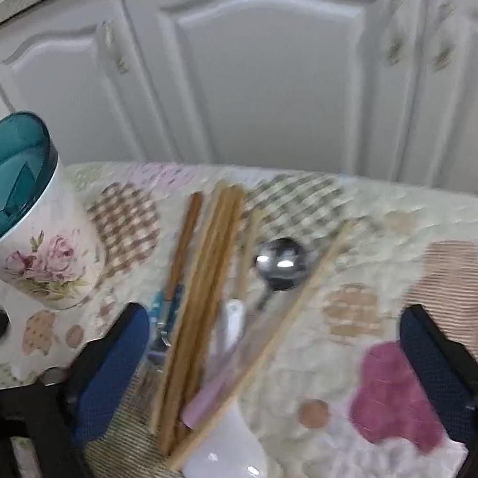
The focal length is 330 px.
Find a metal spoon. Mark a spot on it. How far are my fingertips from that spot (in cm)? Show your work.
Where the fingertips would meet: at (271, 308), depth ≈ 12.9 cm
Metal spoon: at (281, 259), depth ≈ 24.5 cm
Ahead = object depth - fingertip depth = 24.5 - 12.9 = 11.6 cm
Right of the fingertips ≈ 0.8 cm
Down from the fingertips ≈ -0.6 cm
Distance = √(ahead² + right² + down²) = √(11.6² + 0.8² + (-0.6)²) = 11.6 cm
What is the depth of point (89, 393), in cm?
6.6
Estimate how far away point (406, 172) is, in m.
0.585
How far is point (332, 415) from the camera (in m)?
0.186
